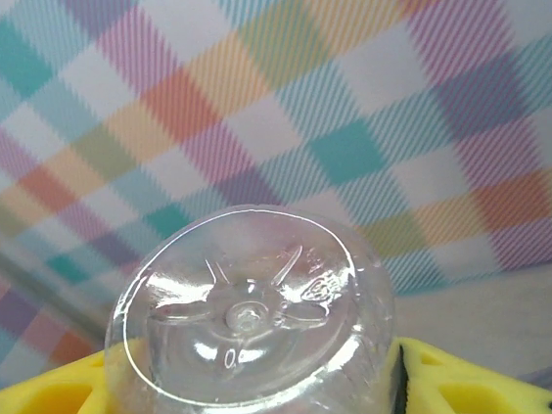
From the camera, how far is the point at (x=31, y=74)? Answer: 55.4 centimetres
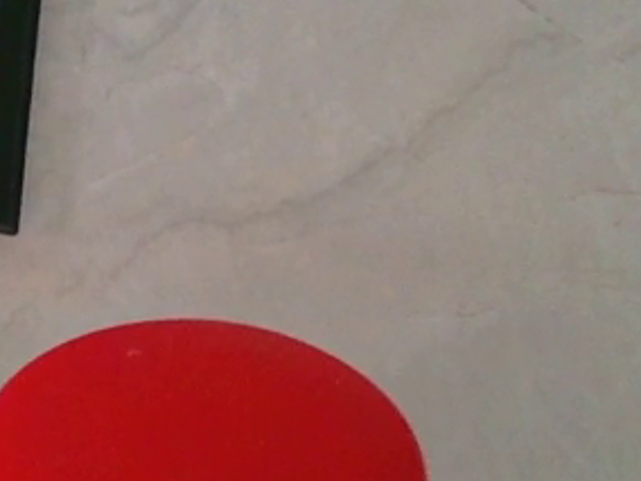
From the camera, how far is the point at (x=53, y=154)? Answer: 55.3 centimetres
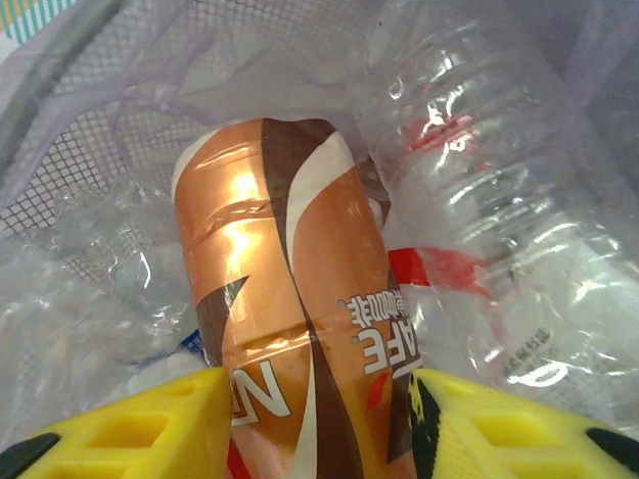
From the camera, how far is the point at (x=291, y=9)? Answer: 13.0 centimetres
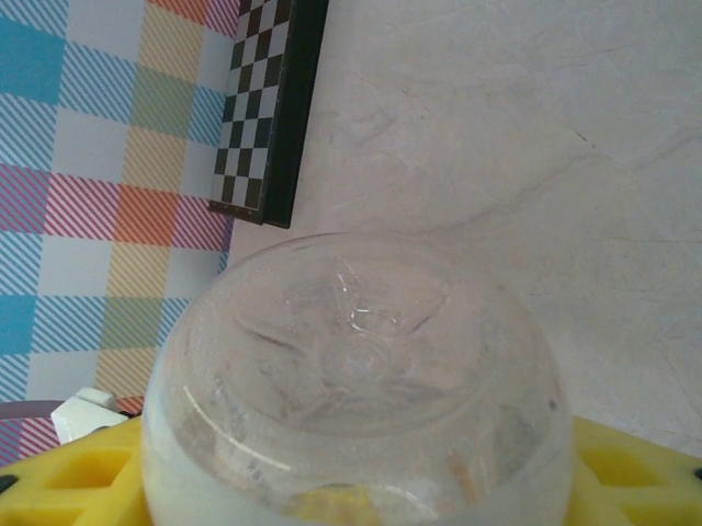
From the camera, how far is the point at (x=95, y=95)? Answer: 59.3 centimetres
